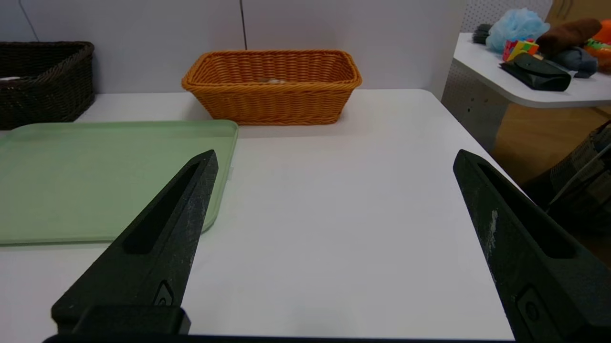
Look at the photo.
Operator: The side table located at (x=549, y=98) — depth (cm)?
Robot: It's 65.2 cm away.
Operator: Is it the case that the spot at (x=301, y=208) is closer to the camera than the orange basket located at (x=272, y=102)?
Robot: yes
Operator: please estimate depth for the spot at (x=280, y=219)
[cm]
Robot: 36.4 cm from the camera.
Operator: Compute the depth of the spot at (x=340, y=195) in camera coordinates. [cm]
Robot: About 39.9 cm.
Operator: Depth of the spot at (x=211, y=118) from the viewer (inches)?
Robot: Depth: 22.4 in.
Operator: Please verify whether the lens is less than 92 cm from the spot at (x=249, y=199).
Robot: yes
